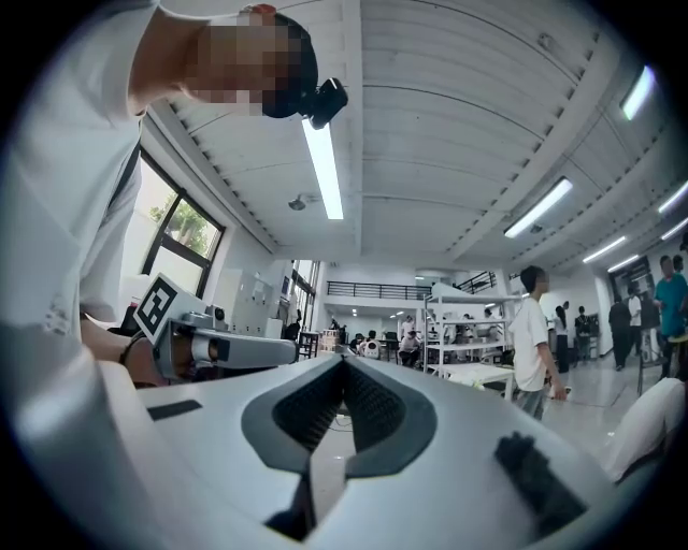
Input: Can you estimate how far pixel (256, 188) is from pixel (381, 152), in meters? Format: JSON
Output: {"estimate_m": 1.73}
Input: Along the camera's viewing axis, how much farther is pixel (493, 233) than pixel (381, 152), in meters? Format: JSON
Output: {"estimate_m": 0.87}
Input: Camera-to-pixel (248, 285) range, in meters? Format: JSON
Output: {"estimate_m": 2.18}
Input: Give me the depth of pixel (256, 188). (in meters) Format: JSON
Output: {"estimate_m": 1.98}
Input: Tell me the distance from the camera to pixel (474, 240). (in meters) Format: JSON
Output: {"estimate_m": 2.26}
Input: camera-to-pixel (258, 318) minus camera-to-pixel (290, 133), in meters? Format: JSON
Output: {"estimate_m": 1.12}
